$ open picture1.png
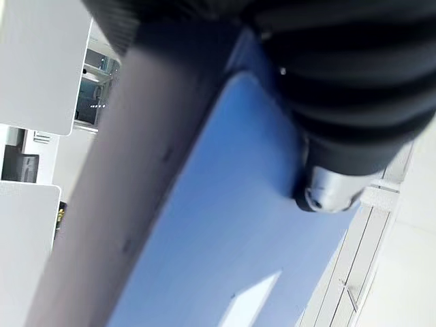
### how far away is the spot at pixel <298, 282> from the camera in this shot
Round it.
13 cm

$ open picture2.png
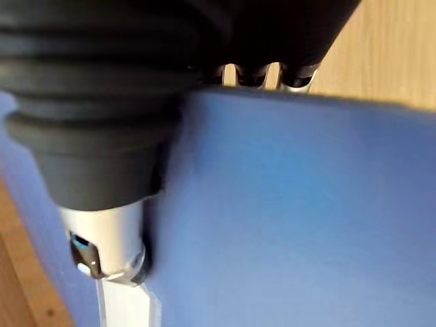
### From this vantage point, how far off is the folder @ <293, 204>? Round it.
7 cm

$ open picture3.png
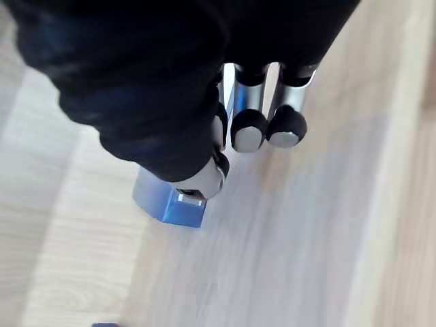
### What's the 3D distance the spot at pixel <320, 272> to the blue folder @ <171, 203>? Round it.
12 cm

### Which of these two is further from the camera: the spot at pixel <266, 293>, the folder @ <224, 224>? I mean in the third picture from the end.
the spot at pixel <266, 293>

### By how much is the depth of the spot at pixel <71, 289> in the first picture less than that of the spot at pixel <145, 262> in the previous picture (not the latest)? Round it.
4 cm

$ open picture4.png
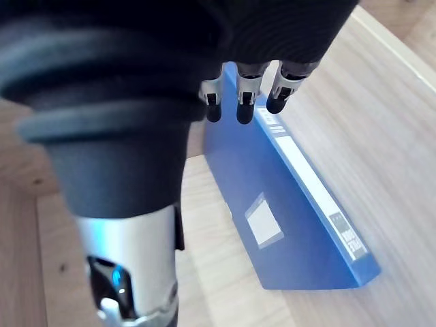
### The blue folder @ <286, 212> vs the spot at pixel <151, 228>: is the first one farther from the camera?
yes

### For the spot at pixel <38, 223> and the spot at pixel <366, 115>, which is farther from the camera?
the spot at pixel <38, 223>

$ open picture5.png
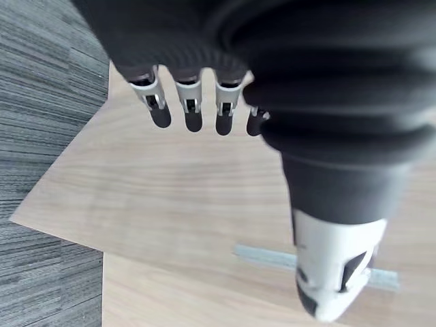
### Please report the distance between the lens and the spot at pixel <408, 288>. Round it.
13 cm

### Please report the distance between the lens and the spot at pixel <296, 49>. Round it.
4 cm

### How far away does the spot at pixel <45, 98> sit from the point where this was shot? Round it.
56 cm

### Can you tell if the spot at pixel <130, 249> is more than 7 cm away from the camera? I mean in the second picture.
yes

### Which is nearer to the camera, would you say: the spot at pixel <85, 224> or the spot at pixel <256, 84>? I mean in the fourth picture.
the spot at pixel <85, 224>

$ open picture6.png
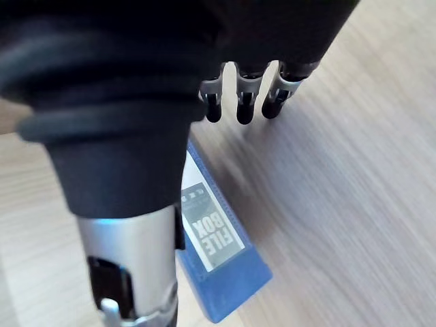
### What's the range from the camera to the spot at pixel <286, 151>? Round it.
16 cm

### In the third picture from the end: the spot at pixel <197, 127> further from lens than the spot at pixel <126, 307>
yes

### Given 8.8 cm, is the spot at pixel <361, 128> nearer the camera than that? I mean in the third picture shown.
no

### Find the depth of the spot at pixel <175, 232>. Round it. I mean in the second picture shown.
10 cm

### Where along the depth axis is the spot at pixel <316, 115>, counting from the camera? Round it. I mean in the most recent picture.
14 cm

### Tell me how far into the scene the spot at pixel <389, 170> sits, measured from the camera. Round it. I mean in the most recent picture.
11 cm

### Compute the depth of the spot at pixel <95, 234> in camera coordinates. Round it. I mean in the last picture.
6 cm

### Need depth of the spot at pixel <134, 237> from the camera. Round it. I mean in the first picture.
6 cm

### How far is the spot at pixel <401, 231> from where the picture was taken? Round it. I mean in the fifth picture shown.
14 cm

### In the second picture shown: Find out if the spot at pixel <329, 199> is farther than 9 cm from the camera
no

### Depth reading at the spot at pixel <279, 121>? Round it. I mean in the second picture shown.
6 cm

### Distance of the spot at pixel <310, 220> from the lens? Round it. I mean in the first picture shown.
11 cm

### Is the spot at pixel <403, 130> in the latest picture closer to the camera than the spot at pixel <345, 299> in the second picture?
no

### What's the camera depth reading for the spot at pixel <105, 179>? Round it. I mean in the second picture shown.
7 cm

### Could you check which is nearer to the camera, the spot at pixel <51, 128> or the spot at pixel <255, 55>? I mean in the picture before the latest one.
the spot at pixel <255, 55>

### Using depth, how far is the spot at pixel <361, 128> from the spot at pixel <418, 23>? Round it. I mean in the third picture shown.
6 cm

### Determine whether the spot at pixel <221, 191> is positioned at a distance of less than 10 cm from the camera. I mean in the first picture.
yes

